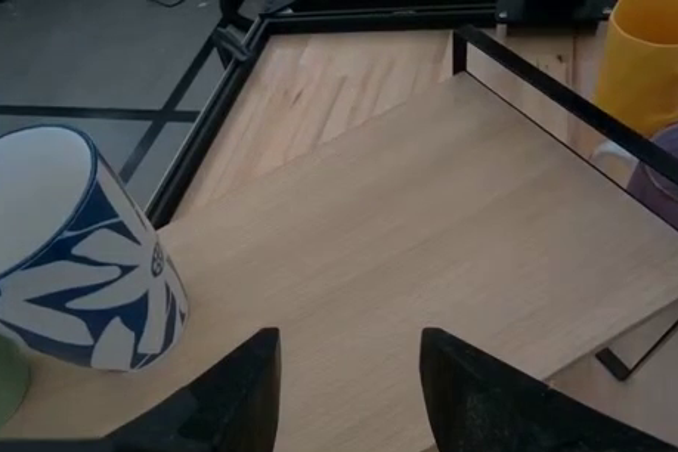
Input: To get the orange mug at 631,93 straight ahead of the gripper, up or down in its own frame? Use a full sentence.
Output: In gripper coordinates, pointing straight at the orange mug at 631,93 requires the gripper to move up.
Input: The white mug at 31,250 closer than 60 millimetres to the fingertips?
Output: no
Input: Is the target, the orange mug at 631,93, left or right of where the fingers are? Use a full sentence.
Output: Aligning the TCP with the orange mug at 631,93 requires a shift to the right.
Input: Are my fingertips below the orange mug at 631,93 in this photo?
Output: Yes.
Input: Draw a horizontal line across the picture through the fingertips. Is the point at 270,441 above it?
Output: No.
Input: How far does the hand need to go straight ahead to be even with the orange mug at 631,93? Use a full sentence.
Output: The orange mug at 631,93 lies ahead of the gripper tips, along the gripper axis, by 349 millimetres.
